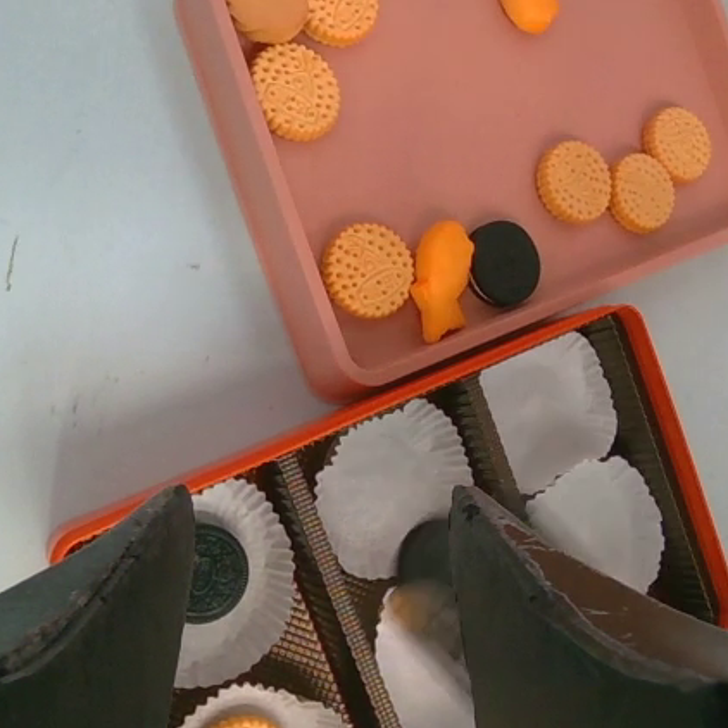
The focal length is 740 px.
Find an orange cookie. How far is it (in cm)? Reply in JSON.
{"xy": [368, 256], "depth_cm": 37.1}
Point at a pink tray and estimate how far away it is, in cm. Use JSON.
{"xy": [468, 92], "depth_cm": 41.5}
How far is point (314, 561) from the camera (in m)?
0.343
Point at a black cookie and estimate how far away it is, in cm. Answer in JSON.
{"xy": [504, 259], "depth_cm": 40.1}
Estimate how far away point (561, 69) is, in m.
0.441
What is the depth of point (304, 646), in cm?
35.3
